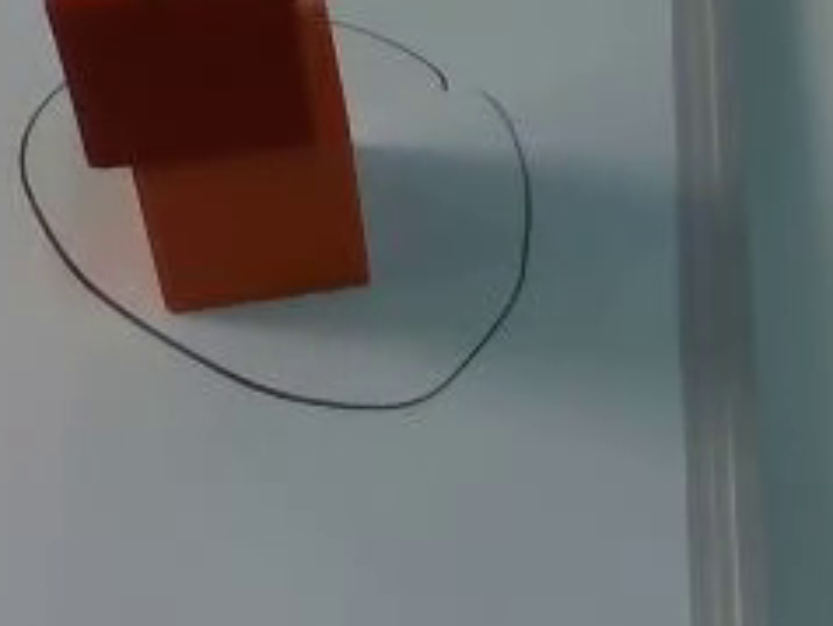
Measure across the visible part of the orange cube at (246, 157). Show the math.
Physical span: about 4.7 cm
Opposite edges: (133, 178), (347, 139)
Span in pixels = sqrt((347 - 133)^2 + (178 - 139)^2) = 218 px
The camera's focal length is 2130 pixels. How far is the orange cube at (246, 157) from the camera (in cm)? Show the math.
Depth = focal length * physical span / span in pixels = 2130 * 4.7 / 218 = 45.9 cm
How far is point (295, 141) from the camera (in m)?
0.458
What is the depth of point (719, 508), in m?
0.452
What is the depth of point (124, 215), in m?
0.523
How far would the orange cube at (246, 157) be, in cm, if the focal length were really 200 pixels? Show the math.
Depth = focal length * physical span / span in pixels = 200 * 4.7 / 218 = 4.3 cm
